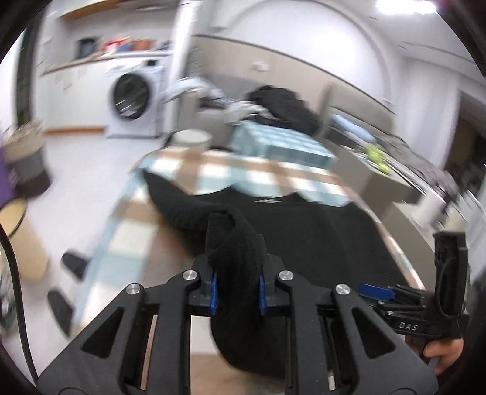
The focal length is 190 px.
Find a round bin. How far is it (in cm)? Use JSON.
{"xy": [191, 138], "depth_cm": 154.1}
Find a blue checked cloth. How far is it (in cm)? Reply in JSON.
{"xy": [274, 142], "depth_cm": 128.1}
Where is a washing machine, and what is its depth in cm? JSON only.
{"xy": [133, 96], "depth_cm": 155.4}
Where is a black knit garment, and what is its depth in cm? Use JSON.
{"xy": [304, 231], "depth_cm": 35.2}
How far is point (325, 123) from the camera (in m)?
2.71
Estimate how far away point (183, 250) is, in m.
0.28
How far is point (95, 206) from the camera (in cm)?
92.1
